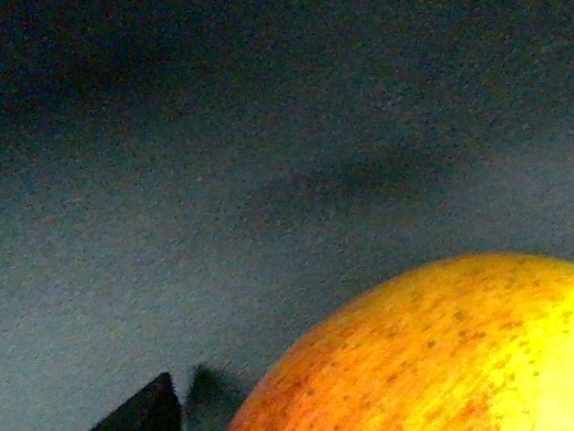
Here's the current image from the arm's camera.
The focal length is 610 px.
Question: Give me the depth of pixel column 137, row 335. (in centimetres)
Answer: I'd say 11.1 cm.

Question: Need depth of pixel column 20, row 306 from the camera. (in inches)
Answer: Around 4.6 in.

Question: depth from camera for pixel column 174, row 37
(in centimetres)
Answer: 11.2 cm or so.

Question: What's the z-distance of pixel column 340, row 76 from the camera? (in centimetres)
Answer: Depth: 10.7 cm.

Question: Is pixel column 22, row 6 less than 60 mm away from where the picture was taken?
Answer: no

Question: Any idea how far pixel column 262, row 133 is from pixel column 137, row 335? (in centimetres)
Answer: Approximately 4.3 cm.

